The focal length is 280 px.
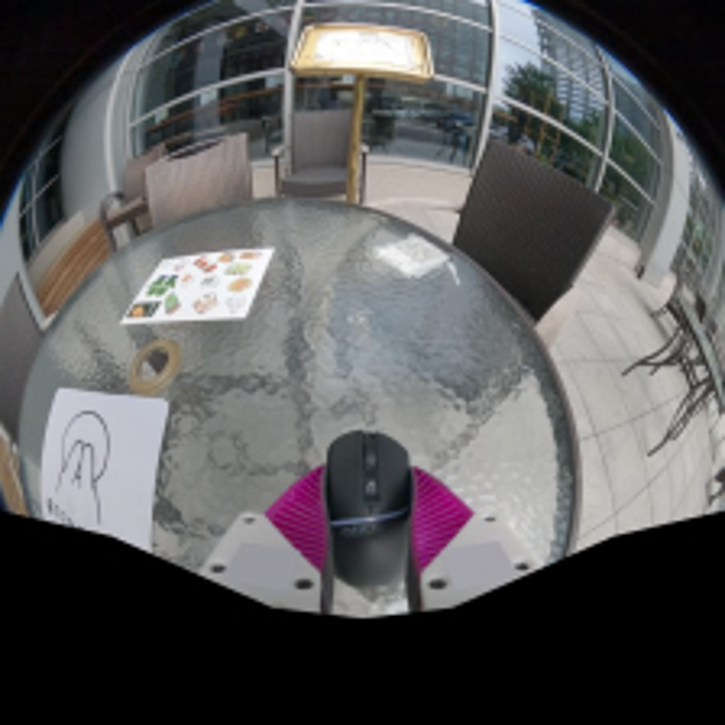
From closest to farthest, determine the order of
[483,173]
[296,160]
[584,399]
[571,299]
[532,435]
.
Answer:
1. [532,435]
2. [571,299]
3. [483,173]
4. [584,399]
5. [296,160]

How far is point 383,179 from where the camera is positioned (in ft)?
7.29

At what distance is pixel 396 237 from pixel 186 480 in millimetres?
436

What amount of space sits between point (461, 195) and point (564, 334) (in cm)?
178.2

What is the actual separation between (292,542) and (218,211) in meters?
0.63

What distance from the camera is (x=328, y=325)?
0.981ft

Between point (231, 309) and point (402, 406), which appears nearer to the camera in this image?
point (402, 406)

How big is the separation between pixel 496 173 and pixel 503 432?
93.6cm

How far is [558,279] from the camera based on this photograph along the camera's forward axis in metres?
0.72

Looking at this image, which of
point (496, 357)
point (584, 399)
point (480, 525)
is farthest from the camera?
point (584, 399)

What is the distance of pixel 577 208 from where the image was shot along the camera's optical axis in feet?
1.89

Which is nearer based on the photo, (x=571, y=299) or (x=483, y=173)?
(x=571, y=299)

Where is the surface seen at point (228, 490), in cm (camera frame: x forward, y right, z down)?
(18.7, -10.6, 10.1)

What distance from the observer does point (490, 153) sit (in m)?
0.71

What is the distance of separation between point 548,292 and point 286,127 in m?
2.38

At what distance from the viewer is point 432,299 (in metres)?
0.34

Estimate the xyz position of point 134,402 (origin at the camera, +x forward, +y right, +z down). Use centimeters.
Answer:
(21.9, -23.9, 4.3)

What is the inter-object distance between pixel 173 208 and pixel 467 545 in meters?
1.38

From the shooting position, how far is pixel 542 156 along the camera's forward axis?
6.388 ft

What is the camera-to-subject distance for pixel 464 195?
2377mm

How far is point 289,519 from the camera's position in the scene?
97mm

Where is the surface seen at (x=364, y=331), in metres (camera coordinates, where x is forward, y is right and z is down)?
(0.296, 0.001, -0.031)

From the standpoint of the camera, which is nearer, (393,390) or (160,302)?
(393,390)
